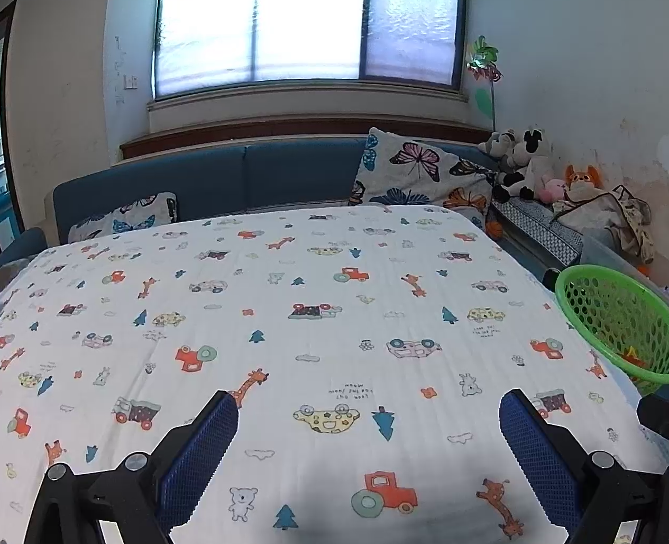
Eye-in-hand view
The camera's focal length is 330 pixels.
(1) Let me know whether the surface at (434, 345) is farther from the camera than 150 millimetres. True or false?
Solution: True.
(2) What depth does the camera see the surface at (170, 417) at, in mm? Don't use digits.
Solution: Two hundred thirty-two millimetres.
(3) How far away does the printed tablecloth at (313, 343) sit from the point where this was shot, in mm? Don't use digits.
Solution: Three hundred thirteen millimetres.
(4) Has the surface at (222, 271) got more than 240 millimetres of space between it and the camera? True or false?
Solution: True.
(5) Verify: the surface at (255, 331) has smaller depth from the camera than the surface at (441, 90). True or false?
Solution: True.
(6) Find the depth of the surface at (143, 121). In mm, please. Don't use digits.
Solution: One thousand six hundred seventeen millimetres.
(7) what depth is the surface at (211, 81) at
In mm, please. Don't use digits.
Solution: One thousand seven hundred thirty-eight millimetres.
